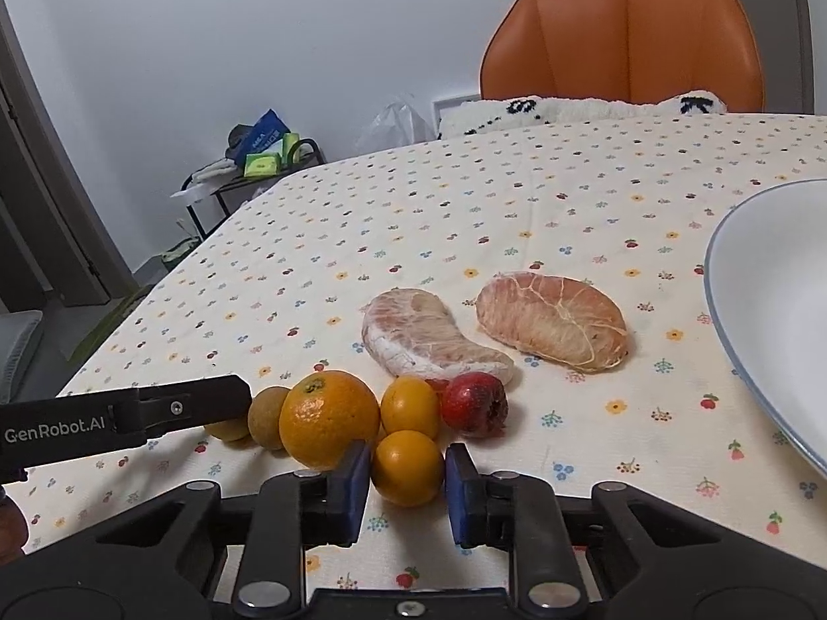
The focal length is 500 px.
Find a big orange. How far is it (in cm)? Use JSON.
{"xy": [331, 409], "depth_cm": 17.4}
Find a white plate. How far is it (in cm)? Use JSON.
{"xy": [788, 256], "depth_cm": 17.3}
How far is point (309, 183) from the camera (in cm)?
50.8
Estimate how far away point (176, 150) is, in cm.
204.3
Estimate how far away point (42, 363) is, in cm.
124.2
